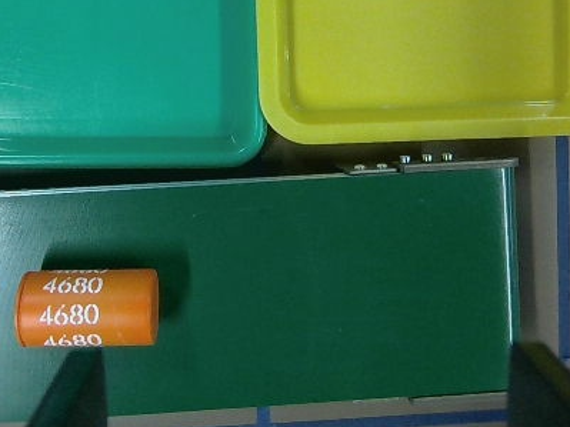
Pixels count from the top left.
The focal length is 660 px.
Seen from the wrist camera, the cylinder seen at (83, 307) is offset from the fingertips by 11.9 cm left.
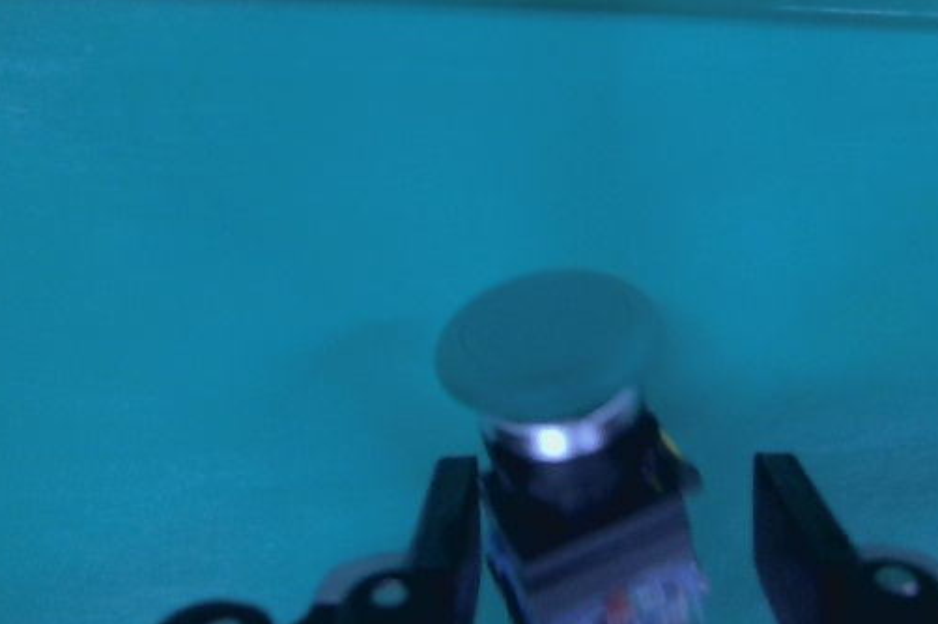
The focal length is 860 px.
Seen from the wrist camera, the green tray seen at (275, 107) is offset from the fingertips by 6.9 cm left.
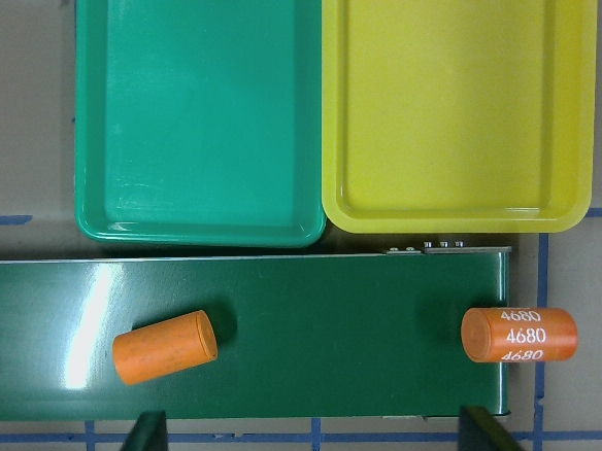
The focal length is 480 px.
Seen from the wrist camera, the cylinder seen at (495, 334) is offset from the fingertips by 17.7 cm right.
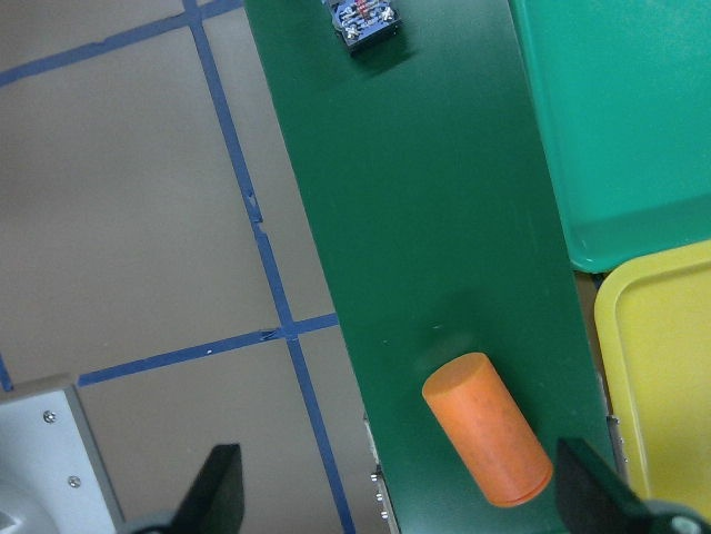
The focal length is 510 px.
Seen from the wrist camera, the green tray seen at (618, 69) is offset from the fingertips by 17.1 cm right.
